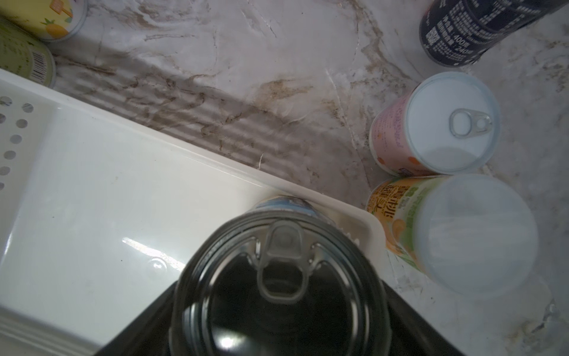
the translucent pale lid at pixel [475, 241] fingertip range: 5.0in
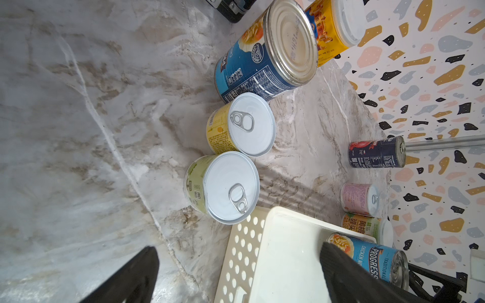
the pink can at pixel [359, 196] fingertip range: 17.1in
